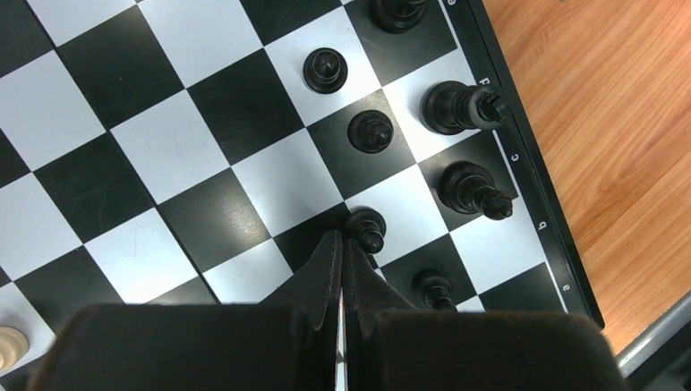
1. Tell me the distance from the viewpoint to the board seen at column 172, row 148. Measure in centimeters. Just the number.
14.1
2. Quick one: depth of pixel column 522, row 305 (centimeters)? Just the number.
16.6
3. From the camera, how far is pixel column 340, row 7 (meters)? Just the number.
0.136
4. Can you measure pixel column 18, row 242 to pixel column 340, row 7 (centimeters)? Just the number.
14.8
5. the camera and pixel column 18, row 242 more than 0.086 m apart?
Yes
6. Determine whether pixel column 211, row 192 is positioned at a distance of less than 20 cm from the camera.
Yes
